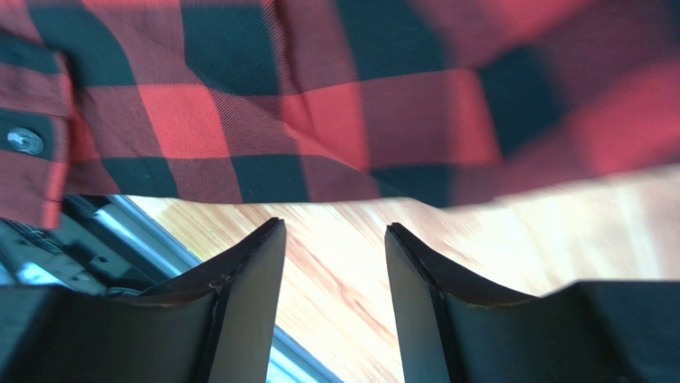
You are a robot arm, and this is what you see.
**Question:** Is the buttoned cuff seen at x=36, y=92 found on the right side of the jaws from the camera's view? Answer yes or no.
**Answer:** No.

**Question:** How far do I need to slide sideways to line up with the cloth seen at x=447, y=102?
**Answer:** Should be 0.049 m to the right.

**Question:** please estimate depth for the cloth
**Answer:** Roughly 0.149 m from the viewpoint.

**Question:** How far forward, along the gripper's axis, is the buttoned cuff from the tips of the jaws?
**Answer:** 0.065 m ahead.

